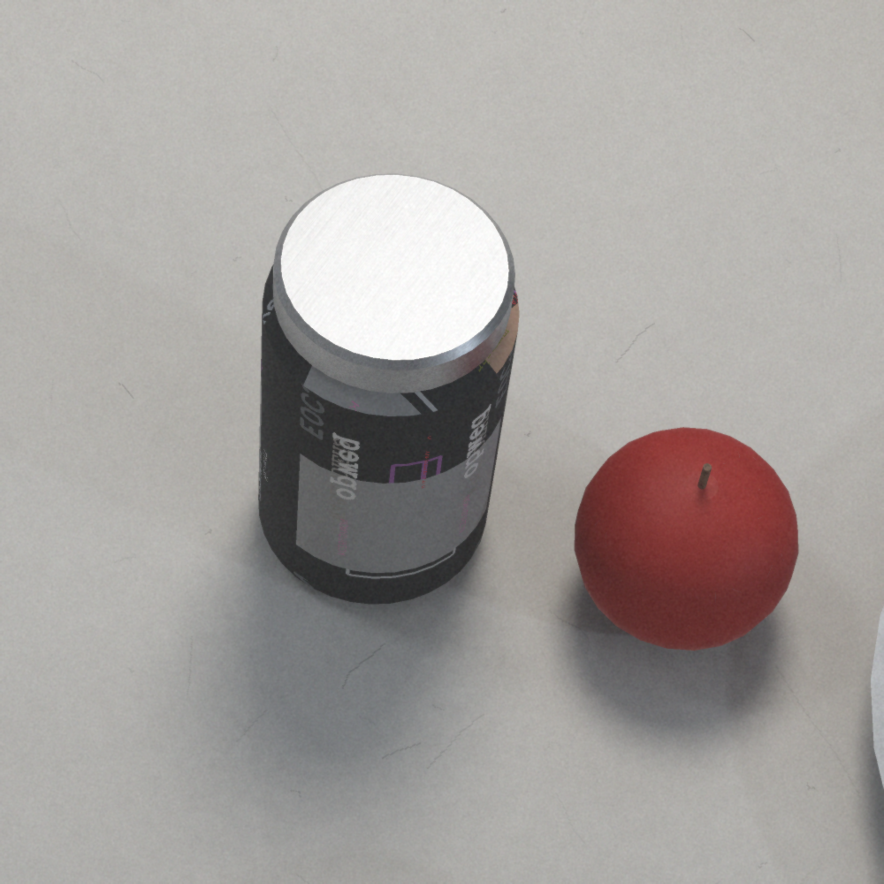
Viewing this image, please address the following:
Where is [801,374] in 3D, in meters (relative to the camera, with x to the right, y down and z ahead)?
(0.117, -0.022, 0.848)

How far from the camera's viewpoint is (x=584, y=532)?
2.508 ft

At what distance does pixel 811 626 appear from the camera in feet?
2.620

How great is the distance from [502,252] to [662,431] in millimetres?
97

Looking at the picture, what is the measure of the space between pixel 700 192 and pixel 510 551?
0.158 m

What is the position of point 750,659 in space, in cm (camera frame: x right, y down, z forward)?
(9.4, 6.6, 79.1)

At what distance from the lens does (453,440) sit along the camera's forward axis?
0.716m

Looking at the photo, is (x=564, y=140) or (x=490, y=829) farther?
(x=564, y=140)

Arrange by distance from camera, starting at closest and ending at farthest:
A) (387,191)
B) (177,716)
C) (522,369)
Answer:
(387,191) < (177,716) < (522,369)

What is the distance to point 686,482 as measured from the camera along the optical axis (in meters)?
0.750

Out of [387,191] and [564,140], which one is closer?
[387,191]

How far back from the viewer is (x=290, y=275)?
69.4 centimetres

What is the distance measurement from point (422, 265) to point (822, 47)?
0.924ft

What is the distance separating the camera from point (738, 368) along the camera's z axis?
848mm

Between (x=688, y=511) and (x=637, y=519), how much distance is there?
0.015 meters

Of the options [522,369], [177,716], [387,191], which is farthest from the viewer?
[522,369]

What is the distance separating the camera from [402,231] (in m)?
0.704

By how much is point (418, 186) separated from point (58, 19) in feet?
0.802

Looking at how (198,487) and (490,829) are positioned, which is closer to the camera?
(490,829)

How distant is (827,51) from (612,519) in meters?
0.250

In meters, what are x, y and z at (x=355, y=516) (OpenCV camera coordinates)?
(-0.025, 0.021, 0.742)

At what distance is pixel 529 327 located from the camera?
0.851m

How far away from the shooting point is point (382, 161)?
2.897ft
